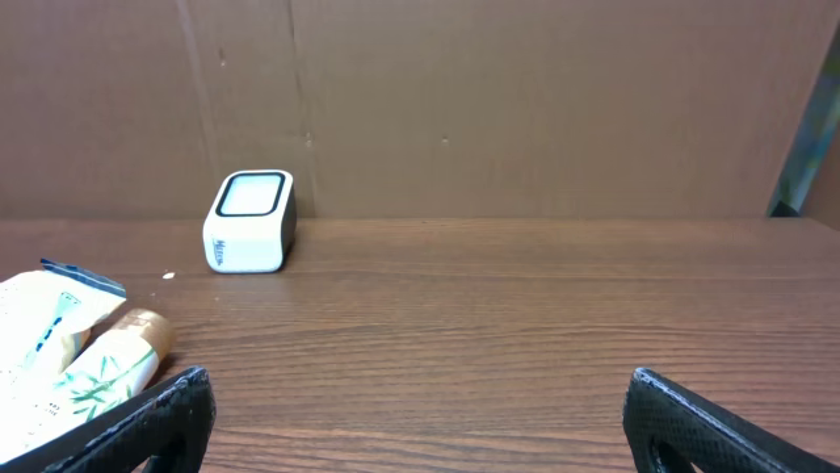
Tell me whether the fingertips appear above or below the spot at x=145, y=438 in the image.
Above.
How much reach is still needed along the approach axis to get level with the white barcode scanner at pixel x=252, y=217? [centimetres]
38.3cm.
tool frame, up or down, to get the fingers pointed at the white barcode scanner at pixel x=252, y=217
Down.
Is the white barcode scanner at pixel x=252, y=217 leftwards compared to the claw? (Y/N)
Y
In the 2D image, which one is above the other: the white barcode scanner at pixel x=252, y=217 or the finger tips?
The white barcode scanner at pixel x=252, y=217.
